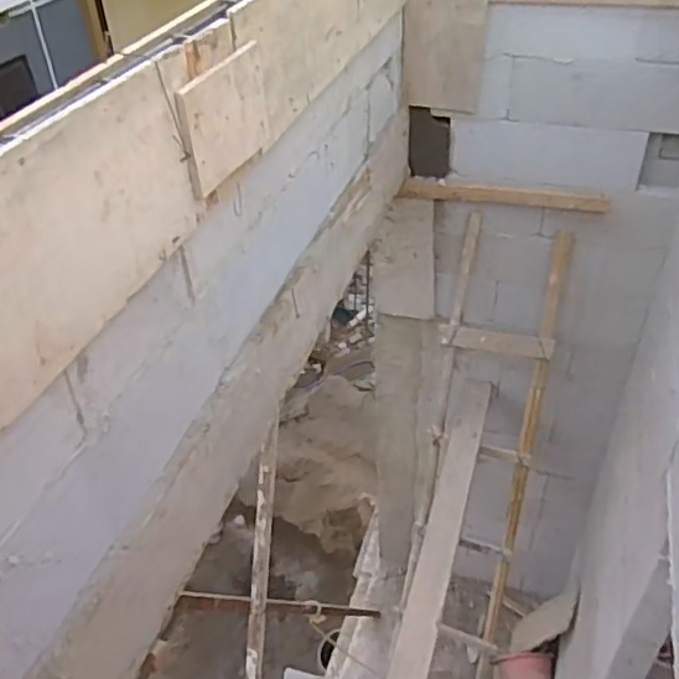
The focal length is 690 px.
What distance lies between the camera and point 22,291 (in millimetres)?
695

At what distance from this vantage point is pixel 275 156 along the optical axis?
1.271m

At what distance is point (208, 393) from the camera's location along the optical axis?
1.153 meters

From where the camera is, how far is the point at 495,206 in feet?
7.229

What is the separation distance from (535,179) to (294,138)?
1.066 m

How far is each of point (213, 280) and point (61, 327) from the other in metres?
0.388

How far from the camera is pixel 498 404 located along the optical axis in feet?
8.585

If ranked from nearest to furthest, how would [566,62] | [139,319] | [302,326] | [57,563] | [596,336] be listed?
[57,563] < [139,319] < [302,326] < [566,62] < [596,336]

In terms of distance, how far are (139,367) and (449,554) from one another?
145.1 centimetres

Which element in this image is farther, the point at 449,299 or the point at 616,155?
the point at 449,299

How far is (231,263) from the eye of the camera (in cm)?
118.4

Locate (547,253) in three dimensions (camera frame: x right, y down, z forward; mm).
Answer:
(675, -280, 2257)

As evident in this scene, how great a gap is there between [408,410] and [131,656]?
6.254 ft

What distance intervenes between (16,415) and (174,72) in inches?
18.31

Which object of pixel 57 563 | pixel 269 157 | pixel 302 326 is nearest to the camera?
pixel 57 563

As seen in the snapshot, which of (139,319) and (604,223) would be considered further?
(604,223)

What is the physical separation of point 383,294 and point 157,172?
66.65 inches

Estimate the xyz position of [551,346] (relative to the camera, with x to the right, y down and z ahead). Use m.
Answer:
(0.710, 0.023, 2.320)

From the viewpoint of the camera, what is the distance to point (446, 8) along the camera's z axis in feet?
6.171

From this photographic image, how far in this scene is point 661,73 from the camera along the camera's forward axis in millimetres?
1866

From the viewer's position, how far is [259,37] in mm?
1078

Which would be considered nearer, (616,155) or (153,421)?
(153,421)

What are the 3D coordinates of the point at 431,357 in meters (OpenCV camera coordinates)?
(0.349, 0.068, 2.628)
